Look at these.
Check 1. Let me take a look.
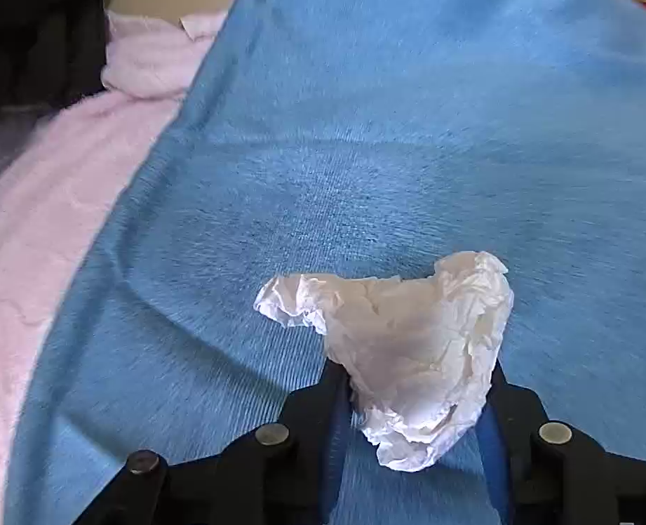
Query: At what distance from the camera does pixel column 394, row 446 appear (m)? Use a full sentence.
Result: The range from the camera to pixel column 394, row 446 is 0.098 metres.
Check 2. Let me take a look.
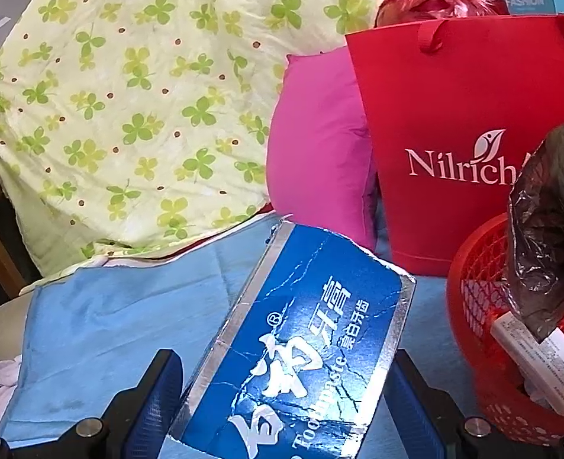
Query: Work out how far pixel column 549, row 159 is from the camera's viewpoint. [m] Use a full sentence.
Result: Measured from the camera, pixel column 549, row 159 is 0.107 metres away.
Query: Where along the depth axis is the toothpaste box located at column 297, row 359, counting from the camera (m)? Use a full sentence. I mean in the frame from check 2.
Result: Judging by eye, the toothpaste box located at column 297, row 359 is 0.096 metres from the camera.
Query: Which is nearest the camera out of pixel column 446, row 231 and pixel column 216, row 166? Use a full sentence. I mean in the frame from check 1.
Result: Pixel column 446, row 231 and pixel column 216, row 166 differ in depth, and the closer of them is pixel column 446, row 231.
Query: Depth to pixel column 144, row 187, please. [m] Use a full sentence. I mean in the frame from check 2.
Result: From where the picture was taken, pixel column 144, row 187 is about 1.017 metres away.
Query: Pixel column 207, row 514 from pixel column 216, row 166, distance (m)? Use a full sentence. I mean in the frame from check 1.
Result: Measured point to point, pixel column 207, row 514 and pixel column 216, row 166 are 0.162 metres apart.
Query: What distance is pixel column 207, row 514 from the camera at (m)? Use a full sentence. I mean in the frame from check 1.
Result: The picture puts pixel column 207, row 514 at a depth of 0.068 metres.
